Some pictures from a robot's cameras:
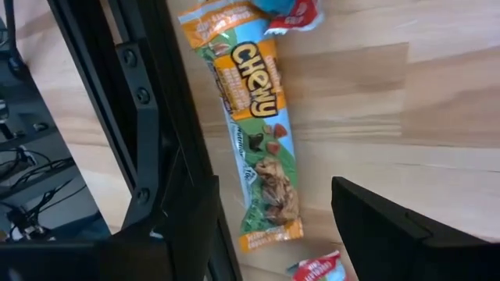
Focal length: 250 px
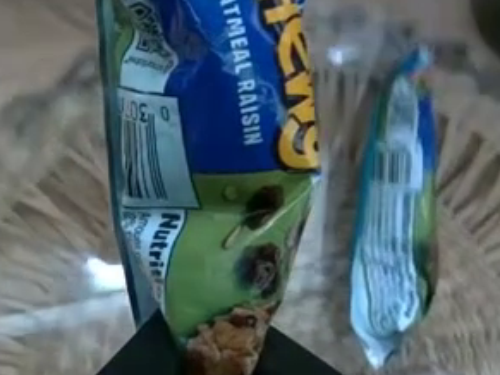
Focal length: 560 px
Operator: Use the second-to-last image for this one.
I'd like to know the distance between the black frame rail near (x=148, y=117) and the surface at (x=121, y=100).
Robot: about 5.3 centimeters
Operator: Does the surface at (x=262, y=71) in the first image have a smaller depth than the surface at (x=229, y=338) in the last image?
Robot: nope
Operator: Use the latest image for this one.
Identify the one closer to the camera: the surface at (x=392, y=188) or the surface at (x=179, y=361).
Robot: the surface at (x=179, y=361)
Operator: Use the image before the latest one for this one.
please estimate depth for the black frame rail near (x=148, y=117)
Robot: about 13.3 centimeters
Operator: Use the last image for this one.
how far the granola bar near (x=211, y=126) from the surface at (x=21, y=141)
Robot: about 16.1 centimeters
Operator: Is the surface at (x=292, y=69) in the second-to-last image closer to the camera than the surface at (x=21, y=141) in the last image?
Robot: yep
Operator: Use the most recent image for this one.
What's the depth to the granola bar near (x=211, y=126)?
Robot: about 8.5 centimeters
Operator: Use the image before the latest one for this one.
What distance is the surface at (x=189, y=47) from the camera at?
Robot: about 13.9 centimeters
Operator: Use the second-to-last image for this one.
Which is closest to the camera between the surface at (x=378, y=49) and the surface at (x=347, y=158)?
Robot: the surface at (x=378, y=49)
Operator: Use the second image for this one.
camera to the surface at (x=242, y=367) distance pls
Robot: about 8.2 centimeters
